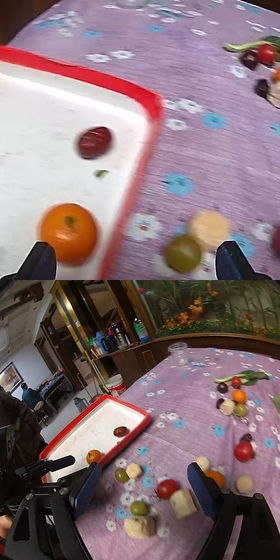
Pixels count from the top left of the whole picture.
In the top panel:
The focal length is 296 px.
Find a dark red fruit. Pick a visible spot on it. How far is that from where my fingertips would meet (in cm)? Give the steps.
Where the fingertips would meet: pixel (134, 246), depth ~ 13.1 cm
Dark red fruit: pixel (95, 142), depth ~ 21.6 cm
Ahead = object depth - fingertip depth = 21.6 - 13.1 = 8.5 cm
Right of the fingertips ~ -3.0 cm
Down from the fingertips ~ -5.5 cm
Total distance = sqrt(ahead**2 + right**2 + down**2) = sqrt(8.5**2 + (-3.0)**2 + (-5.5)**2) = 10.6 cm
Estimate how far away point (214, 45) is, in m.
0.410
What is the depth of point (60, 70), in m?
0.261
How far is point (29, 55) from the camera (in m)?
0.256
